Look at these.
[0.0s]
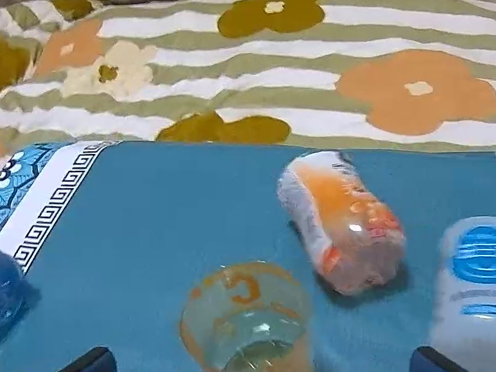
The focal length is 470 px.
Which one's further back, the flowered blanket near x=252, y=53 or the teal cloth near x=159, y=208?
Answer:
the flowered blanket
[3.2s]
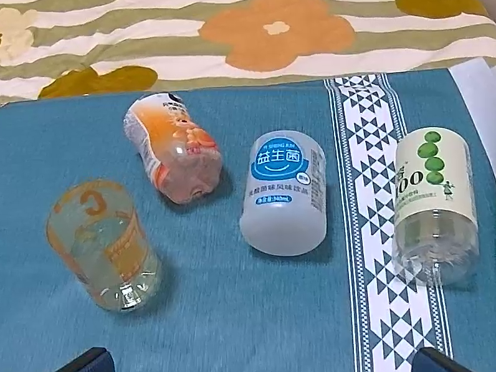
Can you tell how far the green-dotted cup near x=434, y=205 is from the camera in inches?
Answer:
approx. 11.6 inches
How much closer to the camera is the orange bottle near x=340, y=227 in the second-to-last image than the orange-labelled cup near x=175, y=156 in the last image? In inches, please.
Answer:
2.8 inches
